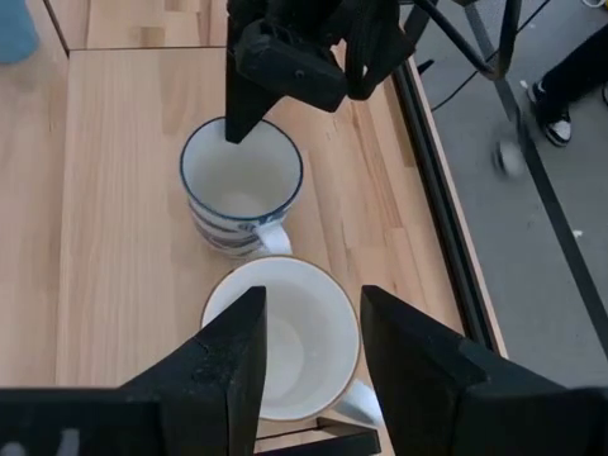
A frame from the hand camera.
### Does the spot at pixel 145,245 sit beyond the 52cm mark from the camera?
nope

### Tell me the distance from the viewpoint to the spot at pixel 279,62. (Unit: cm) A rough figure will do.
roughly 20cm

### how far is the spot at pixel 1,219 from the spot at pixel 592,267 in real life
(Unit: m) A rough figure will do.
roughly 1.78m

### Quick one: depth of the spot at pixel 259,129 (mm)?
roughly 299mm

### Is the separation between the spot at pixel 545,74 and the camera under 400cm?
yep

